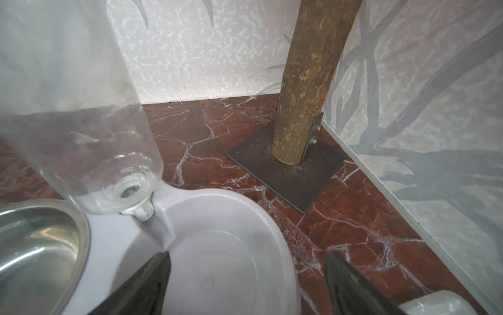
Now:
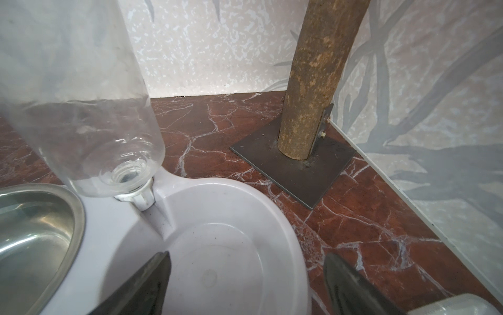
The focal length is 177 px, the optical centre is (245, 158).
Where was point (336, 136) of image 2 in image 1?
[328, 140]
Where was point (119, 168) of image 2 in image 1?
[119, 183]
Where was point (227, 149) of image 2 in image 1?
[223, 155]
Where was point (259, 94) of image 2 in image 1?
[254, 97]
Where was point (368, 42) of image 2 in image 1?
[359, 47]
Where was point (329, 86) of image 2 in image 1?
[318, 98]
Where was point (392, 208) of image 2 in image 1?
[379, 211]
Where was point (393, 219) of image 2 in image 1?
[380, 221]
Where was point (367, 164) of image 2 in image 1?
[357, 167]
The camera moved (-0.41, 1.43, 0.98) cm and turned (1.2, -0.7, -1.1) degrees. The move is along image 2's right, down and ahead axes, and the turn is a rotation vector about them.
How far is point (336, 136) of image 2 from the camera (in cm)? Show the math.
Same point in image 1: (328, 140)
Lens distortion: small
Without the rotation = (328, 140) rotated by (-1.2, 0.7, 1.1) degrees = (331, 145)
Disparity in y = 145 − 136 = 9 px, too small to triangulate
Depth ≈ 31.3 cm
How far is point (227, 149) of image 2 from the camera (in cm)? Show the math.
Same point in image 1: (223, 155)
Lens distortion: small
Without the rotation = (223, 155) rotated by (-1.2, 0.7, 1.1) degrees = (225, 158)
Disparity in y = 158 − 149 = 9 px, too small to triangulate
Depth ≈ 27.9 cm
